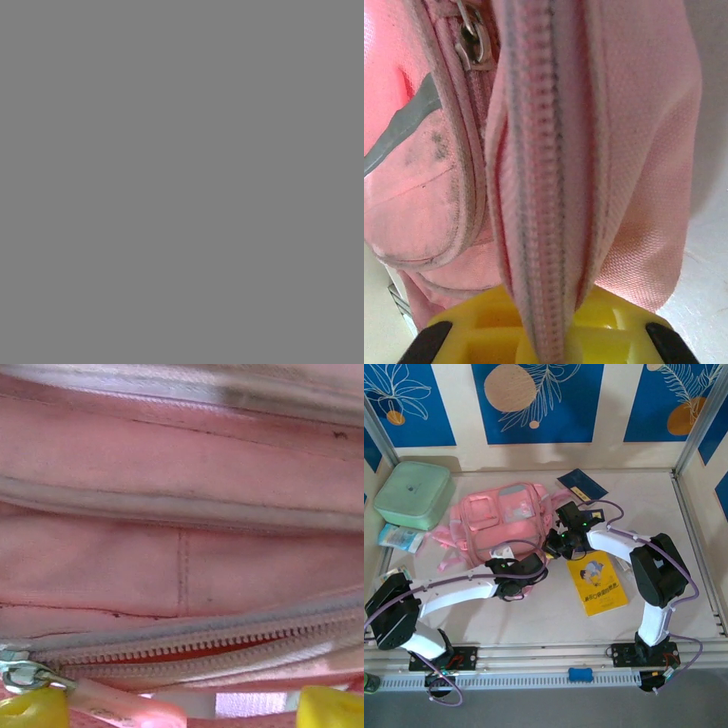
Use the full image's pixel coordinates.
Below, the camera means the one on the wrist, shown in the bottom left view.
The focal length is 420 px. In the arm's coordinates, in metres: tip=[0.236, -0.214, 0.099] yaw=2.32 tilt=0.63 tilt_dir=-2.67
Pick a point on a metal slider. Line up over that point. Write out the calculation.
Metal slider: pixel (24, 672)
Spot straight below the gripper: (170, 693)
Gap right in the picture ≈ -0.036 m
Gap up in the picture ≈ 0.006 m
Picture right, in the arm's axes = (cos(yaw), sin(yaw)) = (cos(2.32), sin(2.32)) = (-0.681, 0.732)
Picture up, in the arm's axes = (-sin(yaw), cos(yaw)) = (-0.732, -0.681)
Move = gap right × picture right + gap up × picture up = -0.036 × (-0.681, 0.732) + 0.006 × (-0.732, -0.681) = (0.020, -0.030) m
Target = tip + move = (0.236, -0.214) + (0.020, -0.030) = (0.256, -0.244) m
Distance to move = √(0.020² + (-0.030)²) = 0.036 m
Already lined up (within 0.02 m)? 0.036 ≥ 0.02, so no
